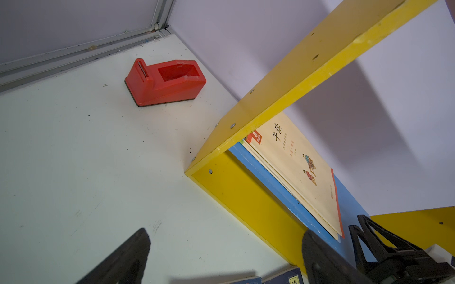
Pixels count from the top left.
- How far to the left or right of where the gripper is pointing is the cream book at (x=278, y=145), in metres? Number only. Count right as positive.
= +0.096
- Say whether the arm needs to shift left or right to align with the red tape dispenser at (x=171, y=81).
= left
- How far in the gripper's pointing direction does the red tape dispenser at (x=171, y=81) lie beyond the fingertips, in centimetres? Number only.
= 27.6
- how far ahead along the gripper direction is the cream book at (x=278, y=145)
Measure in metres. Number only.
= 0.196
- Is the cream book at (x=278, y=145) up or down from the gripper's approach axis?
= down
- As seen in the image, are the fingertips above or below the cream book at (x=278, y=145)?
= below
